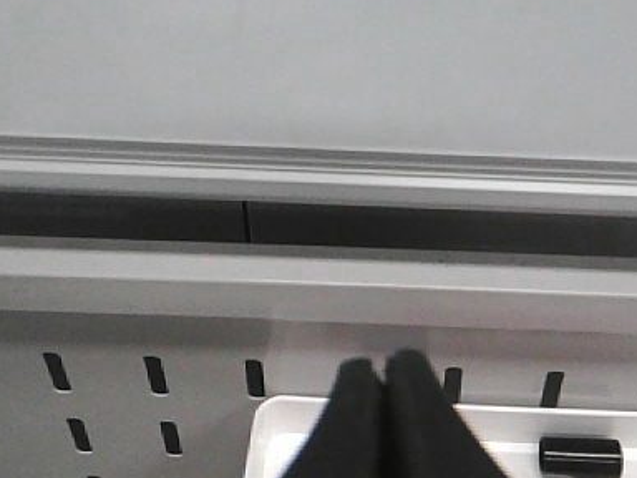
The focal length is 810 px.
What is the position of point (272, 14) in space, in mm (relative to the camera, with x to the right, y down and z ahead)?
(-12, -61, 221)

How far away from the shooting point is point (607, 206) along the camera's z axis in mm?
244

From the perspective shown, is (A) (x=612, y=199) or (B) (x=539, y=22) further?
(A) (x=612, y=199)

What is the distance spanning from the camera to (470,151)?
24.4 centimetres

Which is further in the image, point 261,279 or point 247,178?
point 261,279

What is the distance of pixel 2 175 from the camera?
26.2 cm

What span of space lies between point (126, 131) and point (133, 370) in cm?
12.0

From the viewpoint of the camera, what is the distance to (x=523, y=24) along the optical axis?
0.215 metres

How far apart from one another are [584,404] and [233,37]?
0.207 m

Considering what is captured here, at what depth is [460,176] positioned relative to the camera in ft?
0.812

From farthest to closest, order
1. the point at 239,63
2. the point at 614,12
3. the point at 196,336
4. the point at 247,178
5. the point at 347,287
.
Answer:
1. the point at 196,336
2. the point at 347,287
3. the point at 247,178
4. the point at 239,63
5. the point at 614,12

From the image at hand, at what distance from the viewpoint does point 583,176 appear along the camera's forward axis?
0.243m

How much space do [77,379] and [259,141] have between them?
0.150 meters

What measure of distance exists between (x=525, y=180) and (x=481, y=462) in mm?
173

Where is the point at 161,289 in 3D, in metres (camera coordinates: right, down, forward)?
(-0.054, 0.017, 0.290)

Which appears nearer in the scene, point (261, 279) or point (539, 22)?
point (539, 22)

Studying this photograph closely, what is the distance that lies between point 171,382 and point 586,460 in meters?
0.170

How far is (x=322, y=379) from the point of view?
13.04 inches

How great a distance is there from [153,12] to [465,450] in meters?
0.173

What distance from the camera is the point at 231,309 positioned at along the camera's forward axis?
0.960ft

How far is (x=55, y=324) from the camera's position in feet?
1.057

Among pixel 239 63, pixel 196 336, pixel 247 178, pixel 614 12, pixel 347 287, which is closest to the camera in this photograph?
pixel 614 12

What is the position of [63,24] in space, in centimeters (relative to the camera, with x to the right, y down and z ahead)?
(-7.0, -6.0, 23.1)
